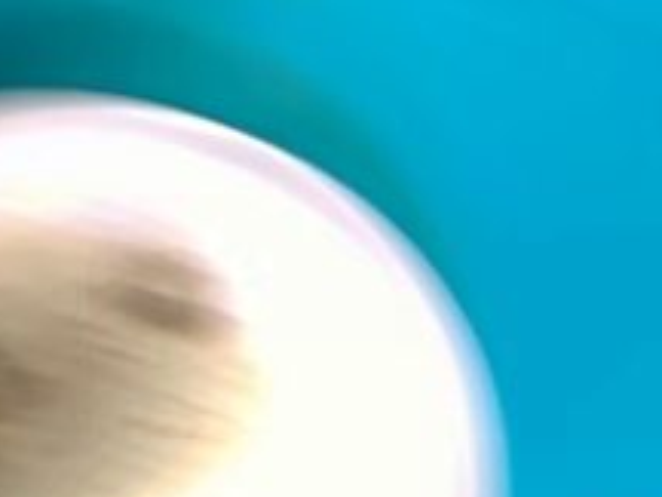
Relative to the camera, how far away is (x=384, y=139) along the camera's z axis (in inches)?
9.04

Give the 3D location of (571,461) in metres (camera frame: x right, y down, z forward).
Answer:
(0.061, 0.054, 0.260)

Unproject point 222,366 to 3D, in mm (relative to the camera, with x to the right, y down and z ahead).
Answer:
(-25, 26, 225)

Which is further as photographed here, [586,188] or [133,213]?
[586,188]

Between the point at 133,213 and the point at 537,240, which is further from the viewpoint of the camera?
the point at 537,240

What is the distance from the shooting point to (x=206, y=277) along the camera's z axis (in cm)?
22.2

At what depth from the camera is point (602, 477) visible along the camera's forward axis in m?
0.263

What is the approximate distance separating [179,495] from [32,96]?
95mm

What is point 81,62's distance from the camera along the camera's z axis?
211 mm

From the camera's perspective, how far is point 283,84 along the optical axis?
0.221 m

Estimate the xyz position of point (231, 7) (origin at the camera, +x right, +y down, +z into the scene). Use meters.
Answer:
(-0.022, -0.053, 0.215)

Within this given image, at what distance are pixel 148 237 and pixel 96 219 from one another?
0.47 inches

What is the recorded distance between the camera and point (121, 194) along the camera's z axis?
0.703 feet

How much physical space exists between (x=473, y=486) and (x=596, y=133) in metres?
0.088

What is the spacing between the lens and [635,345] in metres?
0.256

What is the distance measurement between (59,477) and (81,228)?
0.176 ft

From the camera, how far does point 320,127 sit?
22.6 cm

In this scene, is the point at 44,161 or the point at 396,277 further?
the point at 396,277

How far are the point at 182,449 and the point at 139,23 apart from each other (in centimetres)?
9.5

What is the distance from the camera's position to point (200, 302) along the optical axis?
22.2cm

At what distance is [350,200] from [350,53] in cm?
3.3
